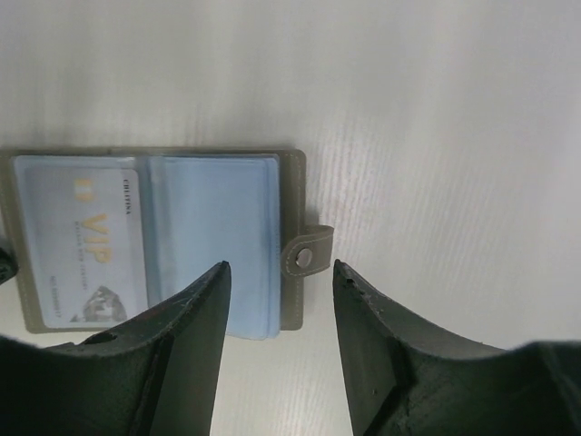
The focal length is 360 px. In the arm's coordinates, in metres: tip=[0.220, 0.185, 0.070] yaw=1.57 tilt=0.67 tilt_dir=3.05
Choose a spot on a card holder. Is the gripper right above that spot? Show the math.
Card holder: pixel (305, 245)
Going straight down, the gripper lands at: (277, 244)
Error right in the image ~ 0.014 m
Error up in the image ~ 0.001 m
Image right, in the arm's axes = (cos(yaw), sin(yaw)) = (cos(1.57), sin(1.57)) = (0.001, 1.000)
Image up, in the arm's axes = (-sin(yaw), cos(yaw)) = (-1.000, 0.001)
Move = error right * image right + error up * image up = 0.014 * (0.001, 1.000) + 0.001 * (-1.000, 0.001) = (-0.001, 0.014) m
Target = tip + move = (0.220, 0.185) + (-0.001, 0.014) = (0.219, 0.199) m
Length of the move = sqrt((-0.001)**2 + 0.014**2) = 0.014 m
Lined up (within 0.02 m)? 0.014 < 0.02, so yes
